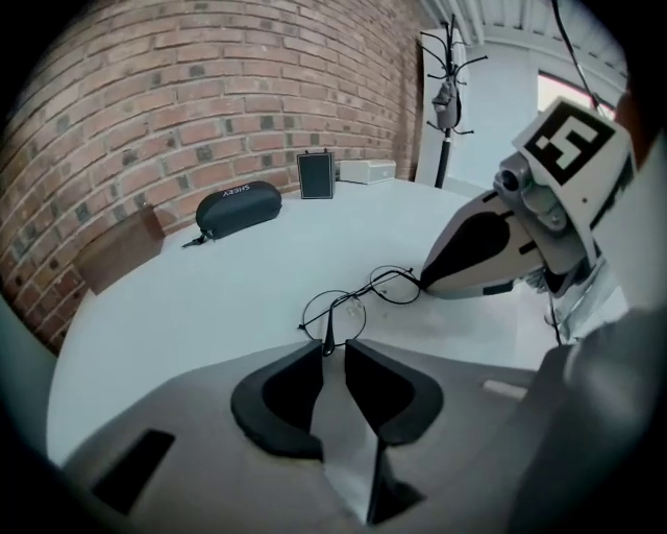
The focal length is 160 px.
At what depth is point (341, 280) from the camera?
167 mm

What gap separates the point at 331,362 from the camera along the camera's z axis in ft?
0.34

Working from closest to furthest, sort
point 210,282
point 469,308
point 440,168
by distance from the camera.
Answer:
point 469,308 → point 210,282 → point 440,168

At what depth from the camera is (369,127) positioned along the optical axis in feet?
2.06

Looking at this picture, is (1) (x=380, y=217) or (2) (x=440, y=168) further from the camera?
(2) (x=440, y=168)

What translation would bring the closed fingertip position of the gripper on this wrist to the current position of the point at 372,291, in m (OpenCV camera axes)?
(0.031, -0.025, 0.043)

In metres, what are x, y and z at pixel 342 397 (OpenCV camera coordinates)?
(0.006, 0.087, 0.082)

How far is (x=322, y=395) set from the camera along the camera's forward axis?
8.4 centimetres

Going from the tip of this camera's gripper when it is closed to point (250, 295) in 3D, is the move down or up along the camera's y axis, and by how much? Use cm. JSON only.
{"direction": "up", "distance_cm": 1.9}

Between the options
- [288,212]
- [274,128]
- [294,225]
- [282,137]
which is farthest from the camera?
[282,137]

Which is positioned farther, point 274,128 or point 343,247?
point 274,128

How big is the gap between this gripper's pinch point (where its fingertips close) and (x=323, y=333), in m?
0.02

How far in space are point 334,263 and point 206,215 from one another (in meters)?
0.23

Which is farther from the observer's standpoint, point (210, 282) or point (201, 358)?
point (210, 282)

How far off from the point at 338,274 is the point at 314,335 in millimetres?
74

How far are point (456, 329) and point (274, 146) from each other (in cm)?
59.4

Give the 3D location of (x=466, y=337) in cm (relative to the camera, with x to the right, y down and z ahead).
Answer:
(11.6, 6.5, 10.5)

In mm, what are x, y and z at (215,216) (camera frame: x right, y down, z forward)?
(-197, -77, 222)

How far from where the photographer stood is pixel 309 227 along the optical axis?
271 mm

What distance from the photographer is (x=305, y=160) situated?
0.34 meters

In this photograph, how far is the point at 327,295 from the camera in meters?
0.15

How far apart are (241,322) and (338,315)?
0.09 meters

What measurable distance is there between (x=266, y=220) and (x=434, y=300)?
0.31 m

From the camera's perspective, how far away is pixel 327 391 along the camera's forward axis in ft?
0.28

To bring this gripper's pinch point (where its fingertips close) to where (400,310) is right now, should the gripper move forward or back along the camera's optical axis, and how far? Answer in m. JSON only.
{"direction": "forward", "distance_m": 0.024}

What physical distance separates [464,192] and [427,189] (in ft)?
2.32

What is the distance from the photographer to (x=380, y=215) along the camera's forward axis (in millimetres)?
310
